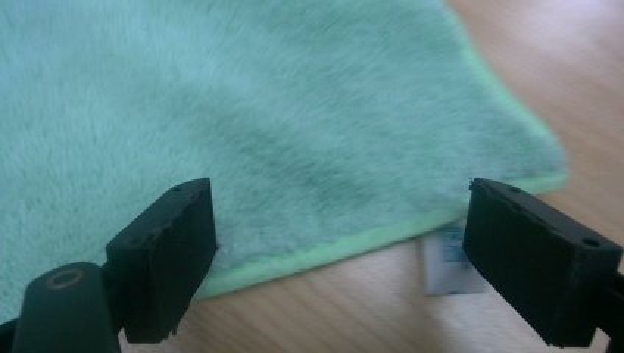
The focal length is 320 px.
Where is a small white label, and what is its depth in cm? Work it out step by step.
Position in the image: (449, 261)
Opposite edges: (437, 230), (457, 293)
Apparent span = √((457 - 437)² + (293 - 230)²) = 66 px
Physical span ≈ 2.1 cm
Depth = focal length × physical span / apparent span = 320 × 2.1 / 66 = 10.2 cm
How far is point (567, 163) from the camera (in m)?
0.121
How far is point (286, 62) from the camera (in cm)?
11.8
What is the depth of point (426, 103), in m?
0.111
